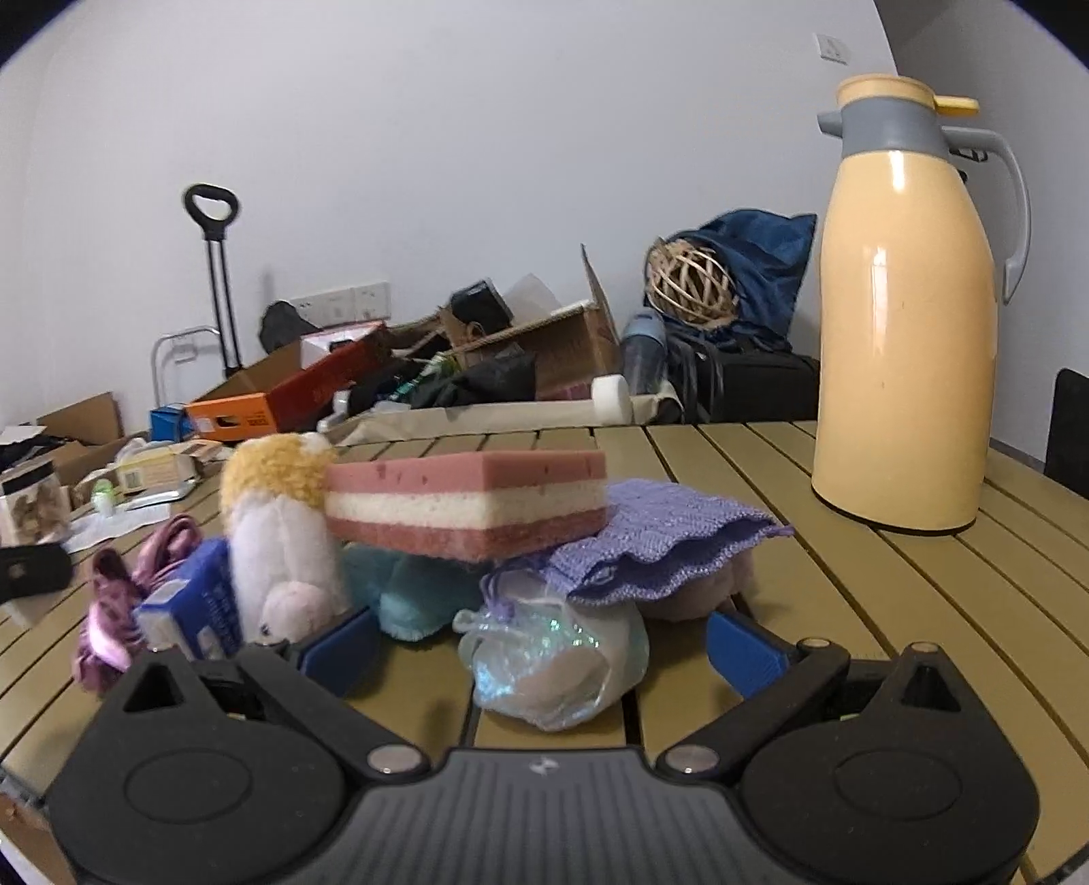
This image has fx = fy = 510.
To push the purple woven pouch away from the pink sponge, should I put my hand on the left or right side of the purple woven pouch, as seen from the camera?
=> left
If the photo were rotated 180 degrees, would the pink sponge be to the left or right of the tall yellow thermos jug?
=> right
Between saying the tall yellow thermos jug is on the photo's right and saying it is on the photo's left, which is the mistake, the first or the second?
=> the second
Which of the tall yellow thermos jug or the purple woven pouch has the larger y coordinate if y increases downward in the image?
=> the purple woven pouch
Suppose a leash fixed at the camera lets a toy go as far as the pink sponge at most. Could the toy get to the tall yellow thermos jug?
=> no
